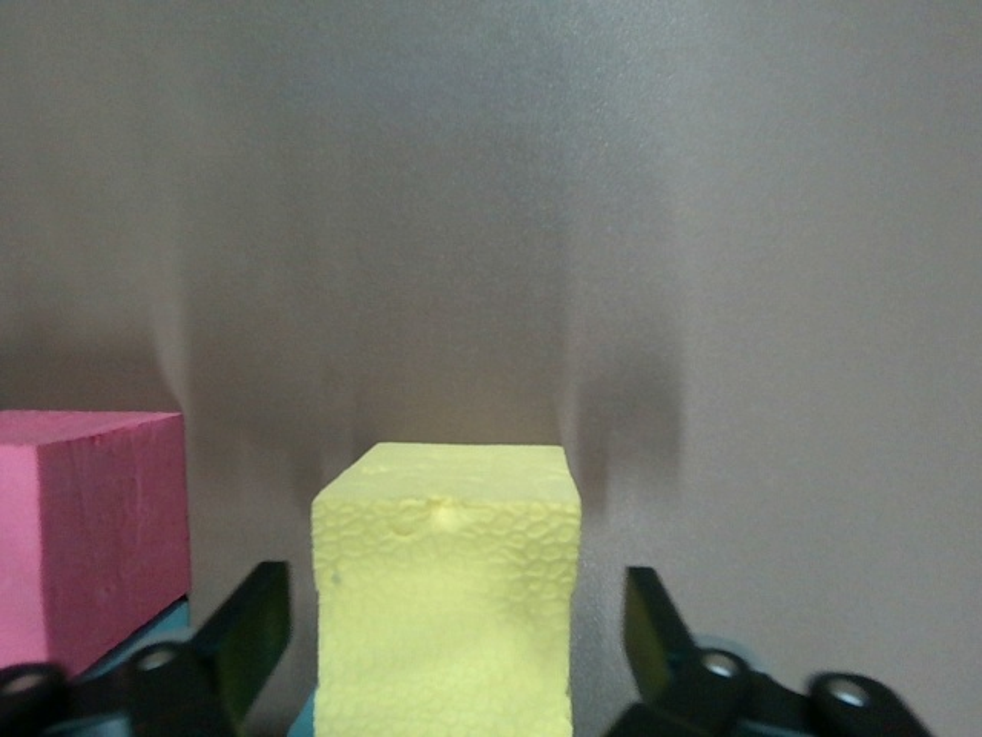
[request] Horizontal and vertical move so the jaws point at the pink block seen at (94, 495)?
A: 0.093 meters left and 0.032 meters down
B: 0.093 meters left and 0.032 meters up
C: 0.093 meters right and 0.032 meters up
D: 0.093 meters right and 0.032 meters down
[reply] B
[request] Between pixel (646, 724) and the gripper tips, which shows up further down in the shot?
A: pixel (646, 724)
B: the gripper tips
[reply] A
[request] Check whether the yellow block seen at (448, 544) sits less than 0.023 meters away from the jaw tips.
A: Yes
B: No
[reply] B
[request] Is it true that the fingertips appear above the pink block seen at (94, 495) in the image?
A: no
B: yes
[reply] A
